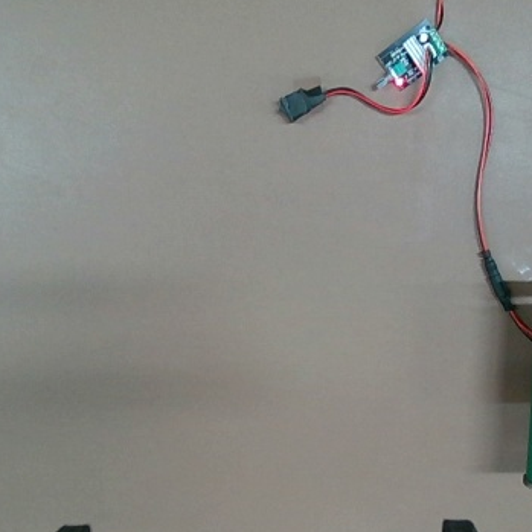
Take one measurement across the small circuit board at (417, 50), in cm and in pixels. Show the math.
Physical span ≈ 6.0 cm
Edges: (378, 80), (439, 35)
Apparent span = sqrt((439 - 378)^2 + (80 - 35)^2) = 76 px
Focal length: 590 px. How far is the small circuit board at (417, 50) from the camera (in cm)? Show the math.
Distance from the camera = focal length * physical span / apparent span = 590 * 6.0 / 76 = 46.6 cm
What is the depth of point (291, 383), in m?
0.559
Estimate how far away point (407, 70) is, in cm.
49.5
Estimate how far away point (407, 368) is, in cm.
55.6
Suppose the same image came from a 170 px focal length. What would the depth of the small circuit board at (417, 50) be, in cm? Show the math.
Distance from the camera = focal length * physical span / apparent span = 170 * 6.0 / 76 = 13.4 cm
